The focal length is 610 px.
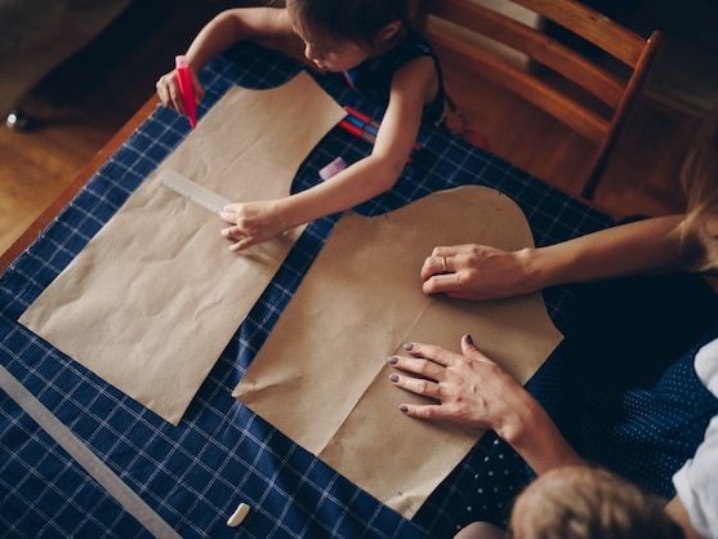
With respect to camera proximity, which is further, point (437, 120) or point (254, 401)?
point (437, 120)

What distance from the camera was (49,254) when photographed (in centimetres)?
85

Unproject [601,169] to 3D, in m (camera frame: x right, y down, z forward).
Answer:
(0.41, -0.17, 1.03)

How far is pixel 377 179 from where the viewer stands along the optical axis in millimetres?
881

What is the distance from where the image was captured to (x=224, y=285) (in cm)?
83

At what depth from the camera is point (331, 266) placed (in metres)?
0.85

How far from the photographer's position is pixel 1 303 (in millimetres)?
814

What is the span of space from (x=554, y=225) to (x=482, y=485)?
0.39 metres

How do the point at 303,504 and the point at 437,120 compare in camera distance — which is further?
the point at 437,120

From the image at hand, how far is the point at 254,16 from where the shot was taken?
101 centimetres

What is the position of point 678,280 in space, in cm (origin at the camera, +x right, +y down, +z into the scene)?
(45, 2, 86)

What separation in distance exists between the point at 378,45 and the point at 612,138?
40cm

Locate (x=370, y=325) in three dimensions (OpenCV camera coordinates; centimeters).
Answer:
(2, 8, 81)

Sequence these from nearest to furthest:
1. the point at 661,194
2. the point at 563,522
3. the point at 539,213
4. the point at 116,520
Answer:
the point at 563,522 → the point at 116,520 → the point at 539,213 → the point at 661,194

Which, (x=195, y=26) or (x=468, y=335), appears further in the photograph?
(x=195, y=26)

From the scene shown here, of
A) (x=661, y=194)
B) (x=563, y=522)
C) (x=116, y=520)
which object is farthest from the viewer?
(x=661, y=194)

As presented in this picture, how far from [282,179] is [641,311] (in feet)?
1.79

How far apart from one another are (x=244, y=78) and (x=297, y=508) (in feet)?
2.18

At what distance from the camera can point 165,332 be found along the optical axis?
2.63ft

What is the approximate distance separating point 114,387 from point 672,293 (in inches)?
30.1

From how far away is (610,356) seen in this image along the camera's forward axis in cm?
83

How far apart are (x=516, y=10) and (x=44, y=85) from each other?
1.32 meters

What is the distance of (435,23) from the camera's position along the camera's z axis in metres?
1.78
